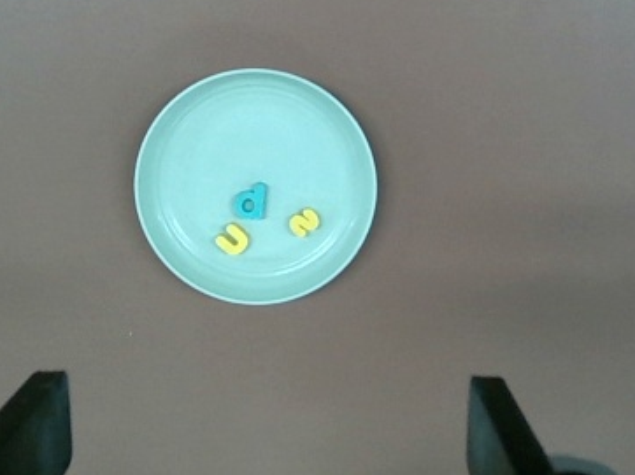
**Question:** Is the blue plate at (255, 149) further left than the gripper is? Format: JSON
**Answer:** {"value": true}

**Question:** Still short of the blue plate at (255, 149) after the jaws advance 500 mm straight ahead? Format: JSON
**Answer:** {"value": false}

